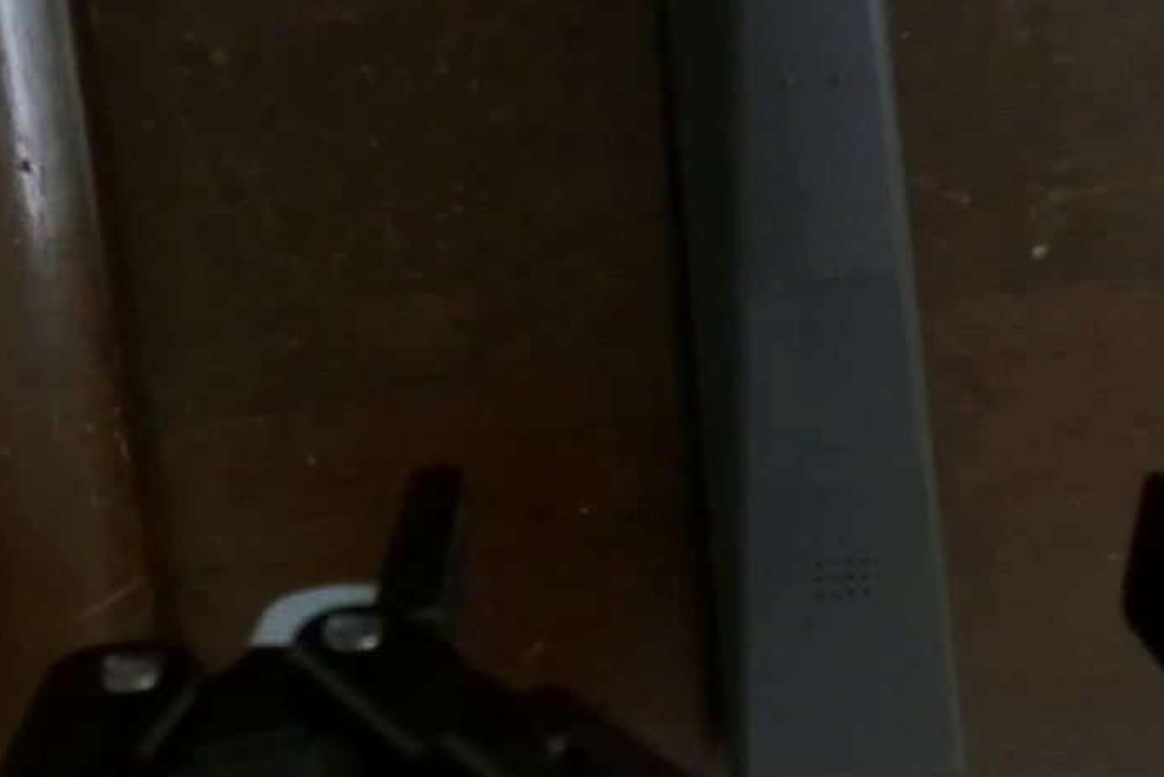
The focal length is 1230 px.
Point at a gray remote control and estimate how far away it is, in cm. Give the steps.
Location: (817, 259)
Edges: (688, 346), (919, 325)
Apparent size = sqrt((919 - 688)^2 + (346 - 325)^2) = 232 px
Actual size ≈ 4.4 cm
Depth = focal length * actual size / apparent size = 1230 * 4.4 / 232 = 23.3 cm
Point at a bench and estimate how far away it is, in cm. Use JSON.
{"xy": [408, 175], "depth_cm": 24.9}
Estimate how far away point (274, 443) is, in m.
0.244
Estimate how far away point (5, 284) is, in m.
0.220
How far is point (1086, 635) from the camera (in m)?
0.257
